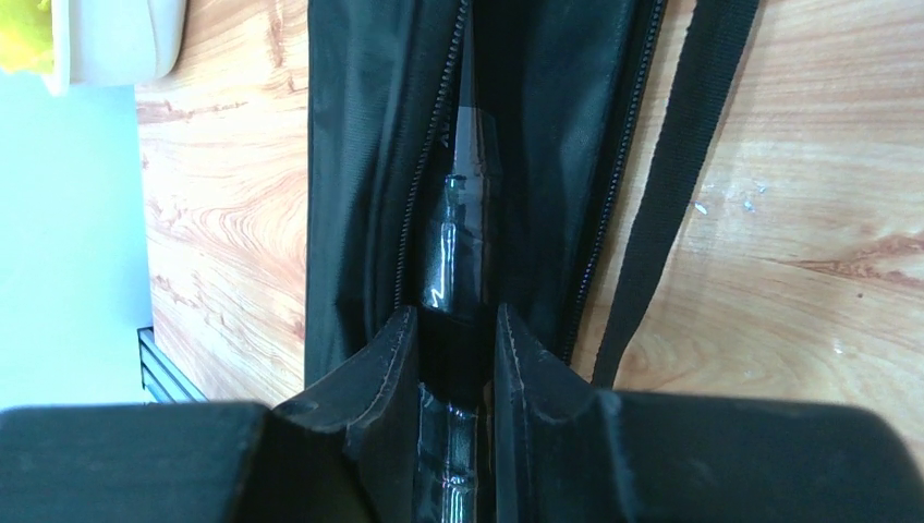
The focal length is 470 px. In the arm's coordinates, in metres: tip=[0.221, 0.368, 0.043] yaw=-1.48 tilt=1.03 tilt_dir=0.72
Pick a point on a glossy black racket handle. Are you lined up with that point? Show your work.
Glossy black racket handle: at (458, 251)
Spot straight below the gripper: (500, 301)
Error right in the picture ≈ 0.019 m (measured in the arm's xy plane; from this camera angle, the point appears left of the landing spot)
Error up in the picture ≈ 0.022 m
Picture right, in the arm's axes = (cos(yaw), sin(yaw)) = (cos(-1.48), sin(-1.48)) = (0.091, -0.996)
Picture up, in the arm's axes = (-sin(yaw), cos(yaw)) = (0.996, 0.091)
Move = error right · picture right + error up · picture up = 0.019 · (0.091, -0.996) + 0.022 · (0.996, 0.091) = (0.024, -0.017) m
New position = tip + move = (0.221, 0.368) + (0.024, -0.017) = (0.245, 0.351) m
Distance to move = √(0.024² + (-0.017)²) = 0.029 m
Lined up (within 0.02 m)? 0.029 ≥ 0.02, so no
